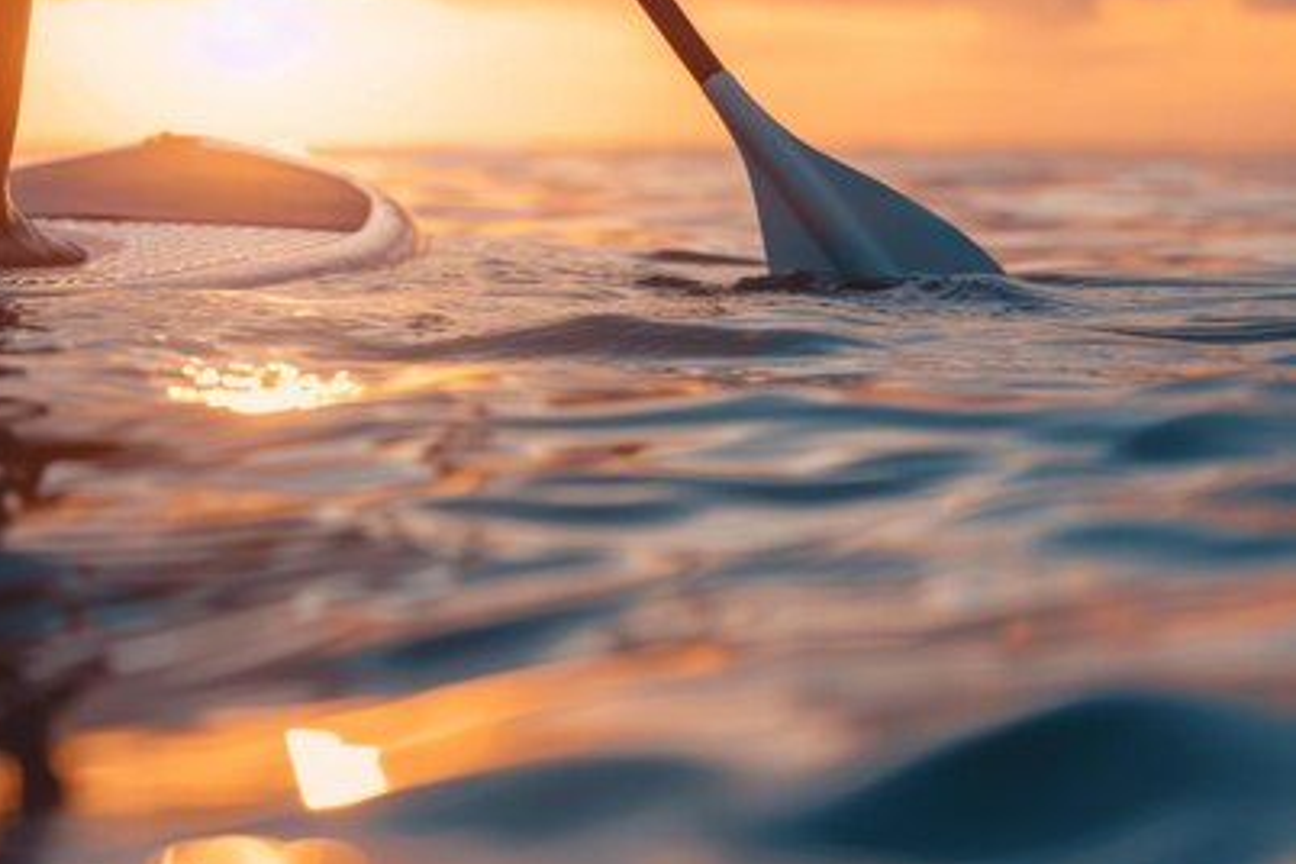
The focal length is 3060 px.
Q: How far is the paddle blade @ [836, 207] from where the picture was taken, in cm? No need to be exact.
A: ~378 cm
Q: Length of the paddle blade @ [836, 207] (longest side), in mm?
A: ~421 mm
